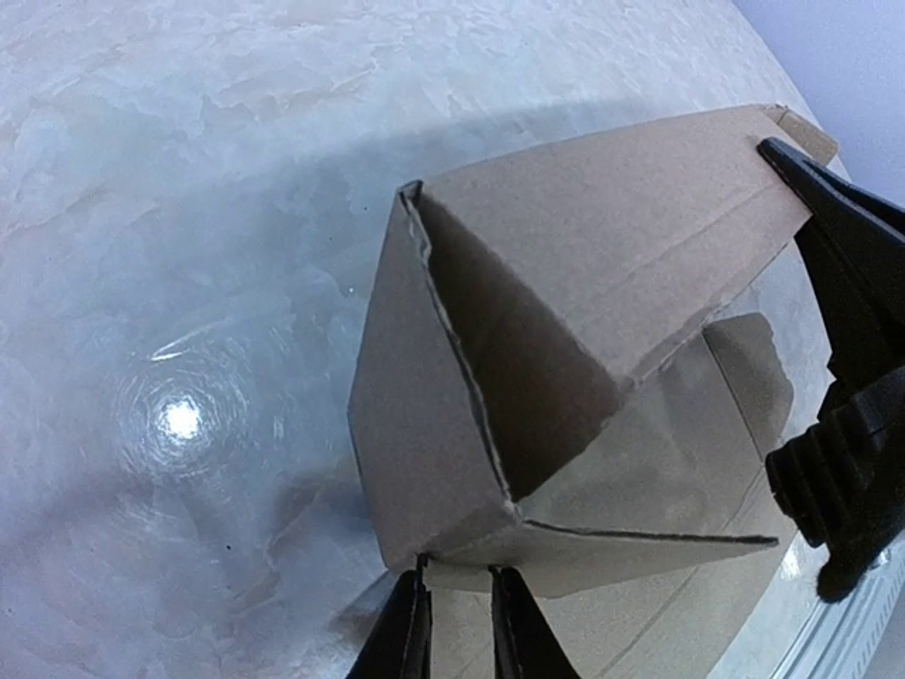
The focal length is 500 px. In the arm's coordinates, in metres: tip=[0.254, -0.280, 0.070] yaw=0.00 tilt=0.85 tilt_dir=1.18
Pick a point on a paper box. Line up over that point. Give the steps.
Paper box: pixel (594, 241)
Where the gripper would land: (452, 584)
Error right in the picture ~ 0.009 m
Error up in the picture ~ 0.060 m
Picture right, in the arm's axes = (cos(yaw), sin(yaw)) = (cos(0.00), sin(0.00)) = (1.000, 0.000)
Picture up, in the arm's axes = (-sin(yaw), cos(yaw)) = (0.000, 1.000)
Move = error right * picture right + error up * picture up = 0.009 * (1.000, 0.000) + 0.060 * (0.000, 1.000) = (0.009, 0.060) m
Goal = tip + move = (0.254, -0.280) + (0.009, 0.060) = (0.263, -0.220) m
Length of the move = sqrt(0.009**2 + 0.060**2) = 0.061 m
Lined up before moving (within 0.02 m)? 0.061 >= 0.02, so no
